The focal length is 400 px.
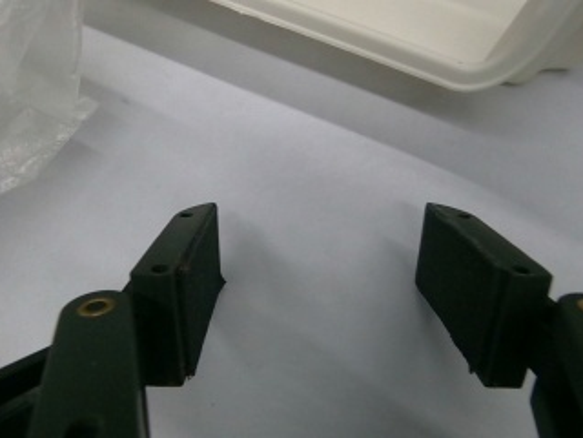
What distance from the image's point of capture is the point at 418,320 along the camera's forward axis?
0.11m

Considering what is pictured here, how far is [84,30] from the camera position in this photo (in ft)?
0.48

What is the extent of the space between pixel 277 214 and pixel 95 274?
2.13 inches

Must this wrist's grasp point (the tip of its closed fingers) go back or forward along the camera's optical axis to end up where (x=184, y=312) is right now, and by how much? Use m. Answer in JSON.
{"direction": "back", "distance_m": 0.045}

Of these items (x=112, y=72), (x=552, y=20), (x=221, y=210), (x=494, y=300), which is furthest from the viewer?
(x=112, y=72)

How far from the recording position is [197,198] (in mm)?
120

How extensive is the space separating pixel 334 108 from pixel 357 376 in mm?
83

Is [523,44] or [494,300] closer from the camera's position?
[494,300]

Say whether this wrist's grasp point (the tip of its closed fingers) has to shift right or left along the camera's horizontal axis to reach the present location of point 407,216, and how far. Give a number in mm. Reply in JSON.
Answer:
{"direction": "right", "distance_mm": 27}

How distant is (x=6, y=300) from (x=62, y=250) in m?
0.02

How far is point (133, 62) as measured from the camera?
0.460ft

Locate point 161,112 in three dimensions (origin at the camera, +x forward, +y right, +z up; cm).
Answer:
(13.2, -4.4, 3.6)

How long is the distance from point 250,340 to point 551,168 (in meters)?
0.10

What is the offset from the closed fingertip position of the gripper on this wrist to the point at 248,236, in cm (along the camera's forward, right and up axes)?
(0.2, -1.9, 0.1)

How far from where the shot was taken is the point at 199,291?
0.250 ft

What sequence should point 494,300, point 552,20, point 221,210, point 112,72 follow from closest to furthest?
point 494,300, point 552,20, point 221,210, point 112,72

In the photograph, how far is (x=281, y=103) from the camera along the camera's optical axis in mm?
134

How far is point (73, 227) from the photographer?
0.12 metres

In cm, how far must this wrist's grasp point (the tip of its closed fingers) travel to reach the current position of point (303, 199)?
1.4

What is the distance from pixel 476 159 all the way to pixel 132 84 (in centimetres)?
11.8

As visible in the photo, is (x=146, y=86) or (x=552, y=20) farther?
(x=146, y=86)

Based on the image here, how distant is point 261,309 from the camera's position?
0.11 meters

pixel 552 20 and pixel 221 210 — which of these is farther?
pixel 221 210

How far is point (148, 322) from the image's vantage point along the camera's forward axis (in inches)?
2.61

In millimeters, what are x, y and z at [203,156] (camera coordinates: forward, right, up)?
(125, -28, 20)

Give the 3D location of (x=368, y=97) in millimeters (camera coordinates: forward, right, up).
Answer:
(134, 26, 41)

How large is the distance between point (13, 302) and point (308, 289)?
8.1cm
